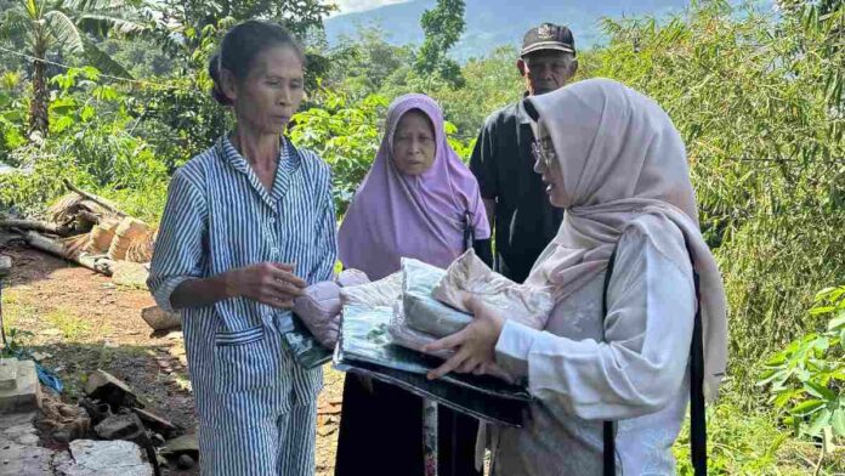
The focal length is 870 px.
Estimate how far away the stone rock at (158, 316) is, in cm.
717.6
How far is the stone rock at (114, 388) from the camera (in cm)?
497.7
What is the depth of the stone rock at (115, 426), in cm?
422.7
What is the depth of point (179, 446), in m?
4.496
